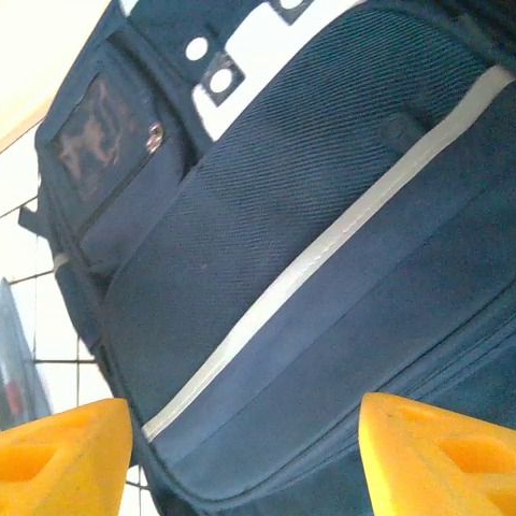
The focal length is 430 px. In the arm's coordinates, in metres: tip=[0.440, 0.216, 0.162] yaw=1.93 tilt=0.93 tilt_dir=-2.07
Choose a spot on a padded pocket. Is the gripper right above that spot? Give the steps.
Padded pocket: pixel (111, 144)
Where the gripper would land: (391, 387)
Error right in the image ≈ -0.200 m
Error up in the image ≈ 0.165 m
Image right, in the arm's axes = (cos(yaw), sin(yaw)) = (cos(1.93), sin(1.93)) = (-0.352, 0.936)
Image up, in the arm's axes = (-sin(yaw), cos(yaw)) = (-0.936, -0.352)
Move = error right × image right + error up × image up = -0.200 × (-0.352, 0.936) + 0.165 × (-0.936, -0.352) = (-0.084, -0.245) m
Goal = tip + move = (0.440, 0.216) + (-0.084, -0.245) = (0.356, -0.029) m
Length of the move = √((-0.084)² + (-0.245)²) = 0.259 m
Lined up (within 0.02 m)? 0.259 ≥ 0.02, so no
